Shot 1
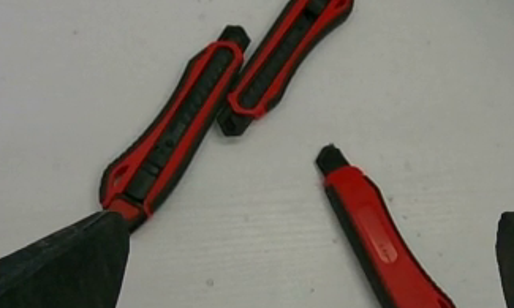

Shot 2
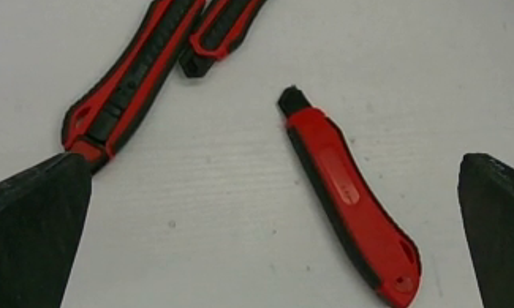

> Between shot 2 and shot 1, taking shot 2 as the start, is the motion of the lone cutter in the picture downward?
yes
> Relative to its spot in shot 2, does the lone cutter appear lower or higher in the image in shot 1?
lower
